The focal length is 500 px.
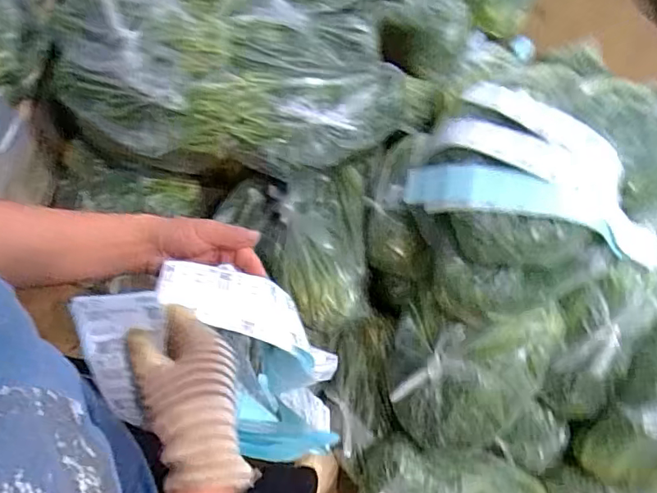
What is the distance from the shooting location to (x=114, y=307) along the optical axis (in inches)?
15.28

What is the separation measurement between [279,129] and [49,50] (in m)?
0.521

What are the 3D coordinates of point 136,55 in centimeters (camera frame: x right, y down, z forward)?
(-38.9, -38.7, 100.2)

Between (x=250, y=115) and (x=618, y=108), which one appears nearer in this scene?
(x=250, y=115)

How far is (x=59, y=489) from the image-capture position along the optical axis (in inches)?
9.35

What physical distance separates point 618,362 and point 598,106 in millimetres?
593

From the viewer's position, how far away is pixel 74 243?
451mm

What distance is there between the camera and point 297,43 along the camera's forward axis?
110.1cm

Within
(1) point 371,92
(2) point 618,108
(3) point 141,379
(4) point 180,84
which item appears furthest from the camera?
(2) point 618,108

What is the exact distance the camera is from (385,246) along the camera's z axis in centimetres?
113.9

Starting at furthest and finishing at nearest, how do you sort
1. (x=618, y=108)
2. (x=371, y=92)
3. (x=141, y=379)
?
(x=618, y=108)
(x=371, y=92)
(x=141, y=379)

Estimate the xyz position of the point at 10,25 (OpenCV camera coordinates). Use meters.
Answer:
(-0.673, -0.468, 1.042)

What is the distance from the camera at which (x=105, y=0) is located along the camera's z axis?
1.052m

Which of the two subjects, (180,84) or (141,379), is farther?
(180,84)

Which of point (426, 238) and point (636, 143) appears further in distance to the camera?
point (636, 143)

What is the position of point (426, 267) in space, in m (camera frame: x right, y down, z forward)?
(0.219, 0.045, 1.111)

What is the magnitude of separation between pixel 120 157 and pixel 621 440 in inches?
52.49

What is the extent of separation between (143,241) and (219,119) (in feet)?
2.069

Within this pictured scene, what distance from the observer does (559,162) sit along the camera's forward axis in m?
0.925

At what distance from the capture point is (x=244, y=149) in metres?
1.102

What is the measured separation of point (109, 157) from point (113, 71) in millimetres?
327

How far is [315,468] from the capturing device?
117.2 centimetres

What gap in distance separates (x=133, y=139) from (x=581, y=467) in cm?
121.5
